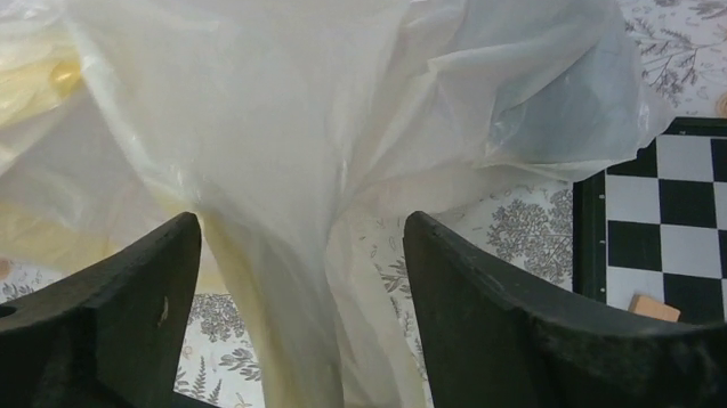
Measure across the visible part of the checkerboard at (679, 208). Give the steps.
Real size: about 14.4 cm
Endpoints: (679, 121), (679, 309)
Size in the image = 309 - 121 = 188 px
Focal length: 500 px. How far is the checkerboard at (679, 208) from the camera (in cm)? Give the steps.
Depth = focal length * real size / size in the image = 500 * 14.4 / 188 = 38.3 cm
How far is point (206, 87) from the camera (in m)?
0.17
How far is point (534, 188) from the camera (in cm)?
43.1
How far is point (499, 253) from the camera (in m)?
0.42
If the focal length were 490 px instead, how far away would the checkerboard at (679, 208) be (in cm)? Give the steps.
Depth = focal length * real size / size in the image = 490 * 14.4 / 188 = 37.5 cm
